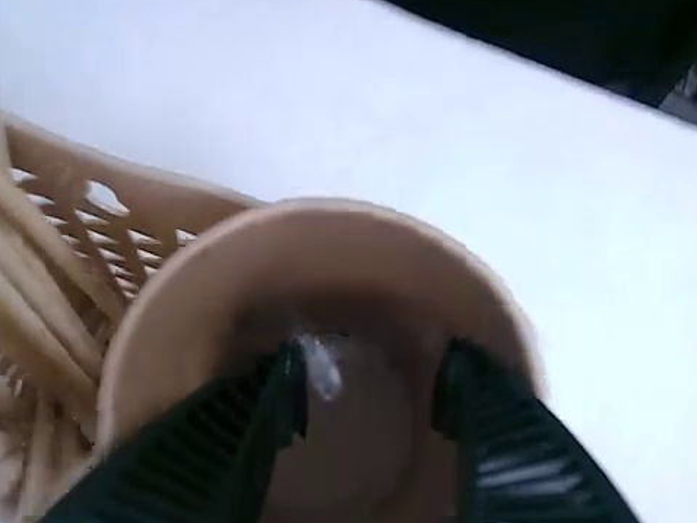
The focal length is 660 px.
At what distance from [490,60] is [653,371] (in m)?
0.177

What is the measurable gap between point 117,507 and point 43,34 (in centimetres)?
31.5

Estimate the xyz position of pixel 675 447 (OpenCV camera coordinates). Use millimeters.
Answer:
(145, 83, 295)

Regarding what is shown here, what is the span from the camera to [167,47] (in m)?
0.341

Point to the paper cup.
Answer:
[326, 275]

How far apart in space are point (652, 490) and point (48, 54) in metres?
0.352

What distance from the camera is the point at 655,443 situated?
295 mm

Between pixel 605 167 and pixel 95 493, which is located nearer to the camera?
pixel 95 493

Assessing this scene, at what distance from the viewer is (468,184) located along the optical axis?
1.077 feet

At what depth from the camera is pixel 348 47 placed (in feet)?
1.148

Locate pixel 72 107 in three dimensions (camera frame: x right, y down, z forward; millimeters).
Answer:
(-136, -76, 324)

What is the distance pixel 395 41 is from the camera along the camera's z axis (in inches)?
13.93

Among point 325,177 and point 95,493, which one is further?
point 325,177

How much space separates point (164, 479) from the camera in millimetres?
96

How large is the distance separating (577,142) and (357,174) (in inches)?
4.56

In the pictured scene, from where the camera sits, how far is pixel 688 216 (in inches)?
13.09

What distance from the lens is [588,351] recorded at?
1.005 ft
